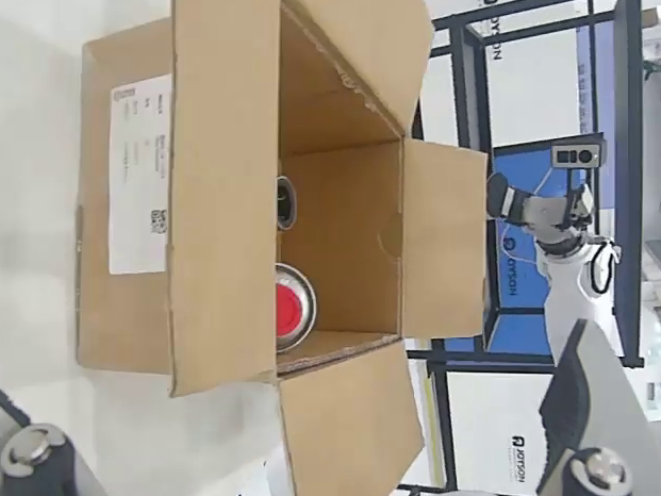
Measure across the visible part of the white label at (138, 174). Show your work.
Real span ≈ 13.0 cm
Endpoints: (136, 272), (141, 80)
Span in pixels = √((141 - 136)² + (272 - 80)²) = 192 px
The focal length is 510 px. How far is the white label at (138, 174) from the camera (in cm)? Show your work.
Distance from the camera = focal length × real span / span in pixels = 510 × 13.0 / 192 = 34.5 cm
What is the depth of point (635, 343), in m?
1.116
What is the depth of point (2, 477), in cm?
7.3
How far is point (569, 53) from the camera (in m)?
2.831
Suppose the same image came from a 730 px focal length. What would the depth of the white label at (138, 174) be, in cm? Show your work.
Distance from the camera = focal length × real span / span in pixels = 730 × 13.0 / 192 = 49.4 cm
